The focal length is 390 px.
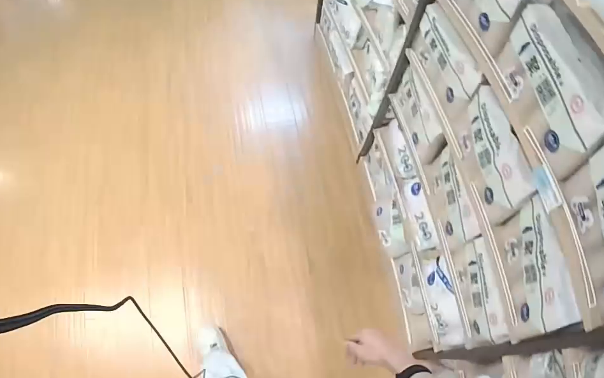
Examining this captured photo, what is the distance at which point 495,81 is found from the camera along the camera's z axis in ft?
2.395

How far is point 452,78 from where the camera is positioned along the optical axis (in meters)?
0.915

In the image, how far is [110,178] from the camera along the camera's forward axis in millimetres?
1690

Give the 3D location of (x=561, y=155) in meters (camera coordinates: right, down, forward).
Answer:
(0.466, -0.050, 0.587)

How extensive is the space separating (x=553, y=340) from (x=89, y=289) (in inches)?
67.57

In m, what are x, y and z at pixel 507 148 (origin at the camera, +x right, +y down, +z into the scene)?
(0.441, -0.079, 0.755)

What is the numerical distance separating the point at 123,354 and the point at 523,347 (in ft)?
4.738

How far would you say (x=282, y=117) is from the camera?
1905mm

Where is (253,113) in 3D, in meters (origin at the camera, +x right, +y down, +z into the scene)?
(-0.240, -0.376, 1.928)

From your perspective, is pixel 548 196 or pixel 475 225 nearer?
pixel 548 196

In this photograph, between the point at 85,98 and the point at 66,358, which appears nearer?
the point at 66,358

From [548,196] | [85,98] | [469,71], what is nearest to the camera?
[548,196]

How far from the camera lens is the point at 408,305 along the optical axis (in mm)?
1349

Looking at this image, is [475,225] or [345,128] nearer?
[475,225]

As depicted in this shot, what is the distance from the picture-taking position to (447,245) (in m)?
1.051

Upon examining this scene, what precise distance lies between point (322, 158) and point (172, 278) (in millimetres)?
868

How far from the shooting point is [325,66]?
2066mm

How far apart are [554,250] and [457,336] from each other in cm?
47.4

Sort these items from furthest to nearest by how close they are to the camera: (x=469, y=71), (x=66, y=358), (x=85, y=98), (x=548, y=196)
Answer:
1. (x=85, y=98)
2. (x=66, y=358)
3. (x=469, y=71)
4. (x=548, y=196)

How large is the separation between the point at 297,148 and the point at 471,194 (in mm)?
1071

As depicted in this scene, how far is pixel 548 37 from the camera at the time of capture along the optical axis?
1.837 feet

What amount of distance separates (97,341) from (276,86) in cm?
148.6

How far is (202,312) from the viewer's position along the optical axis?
4.837 feet
